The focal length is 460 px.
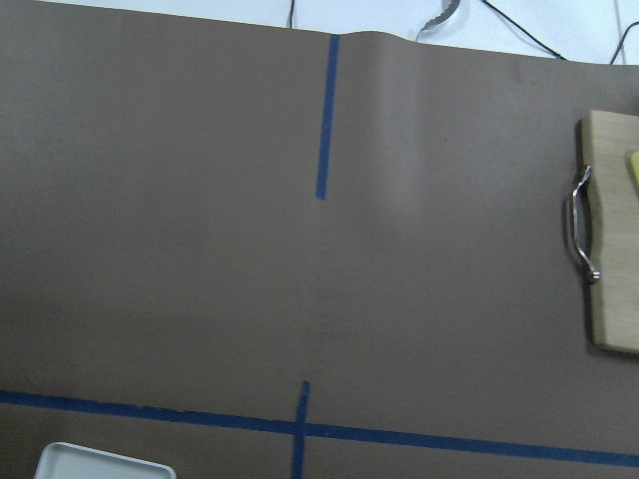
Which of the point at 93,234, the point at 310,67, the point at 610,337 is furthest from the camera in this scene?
the point at 310,67

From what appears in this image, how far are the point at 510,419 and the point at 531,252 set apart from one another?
0.148m

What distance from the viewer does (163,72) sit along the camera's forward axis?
0.486 meters

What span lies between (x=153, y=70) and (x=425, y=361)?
15.68 inches

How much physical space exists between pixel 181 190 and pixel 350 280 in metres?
0.185

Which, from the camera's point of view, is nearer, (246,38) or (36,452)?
(36,452)

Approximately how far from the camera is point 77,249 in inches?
16.98

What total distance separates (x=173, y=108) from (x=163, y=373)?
26.1 centimetres

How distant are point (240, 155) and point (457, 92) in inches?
9.07

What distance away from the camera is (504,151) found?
17.95 inches

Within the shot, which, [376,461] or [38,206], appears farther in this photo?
[38,206]

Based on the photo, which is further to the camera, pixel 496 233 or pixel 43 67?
pixel 43 67

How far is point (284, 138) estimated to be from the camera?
1.516 ft

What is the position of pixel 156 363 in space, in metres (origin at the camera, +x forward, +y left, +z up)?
(0.401, 0.141, -0.105)

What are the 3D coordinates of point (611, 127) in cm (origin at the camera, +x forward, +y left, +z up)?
(46.1, -29.1, 11.5)

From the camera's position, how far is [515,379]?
39.4 cm

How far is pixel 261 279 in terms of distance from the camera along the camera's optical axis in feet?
1.383

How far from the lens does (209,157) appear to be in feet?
1.500

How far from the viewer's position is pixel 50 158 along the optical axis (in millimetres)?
458

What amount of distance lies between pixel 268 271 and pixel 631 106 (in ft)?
1.317

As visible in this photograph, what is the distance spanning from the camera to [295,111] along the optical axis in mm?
471

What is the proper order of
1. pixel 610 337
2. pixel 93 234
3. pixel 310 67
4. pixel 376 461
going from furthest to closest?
pixel 310 67, pixel 93 234, pixel 610 337, pixel 376 461

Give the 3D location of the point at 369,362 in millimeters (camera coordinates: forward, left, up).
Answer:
(399, -43, -104)
